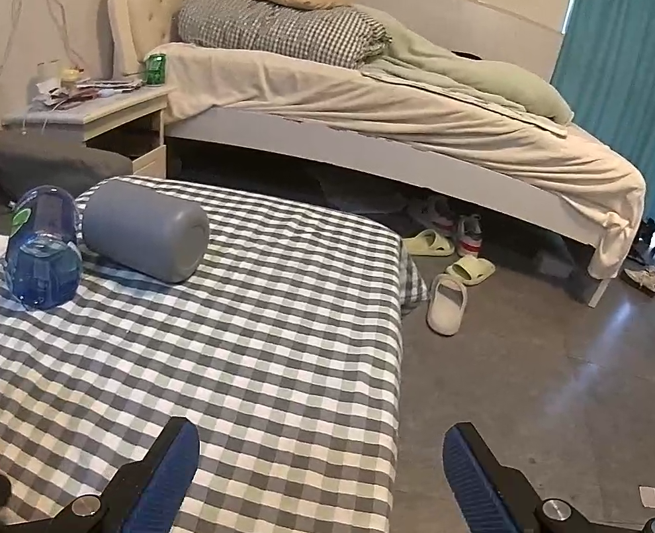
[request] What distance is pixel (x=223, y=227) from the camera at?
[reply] 42.4 cm.
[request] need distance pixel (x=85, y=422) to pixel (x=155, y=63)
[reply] Just about 134.6 cm.
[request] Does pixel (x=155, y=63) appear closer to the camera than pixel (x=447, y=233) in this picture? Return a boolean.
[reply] true
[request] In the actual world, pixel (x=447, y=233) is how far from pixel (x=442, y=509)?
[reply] Straight line: 111.1 cm.
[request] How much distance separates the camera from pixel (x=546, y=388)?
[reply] It's about 102.4 cm away.
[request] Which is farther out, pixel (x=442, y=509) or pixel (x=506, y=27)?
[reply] Pixel (x=506, y=27) is the more distant one.
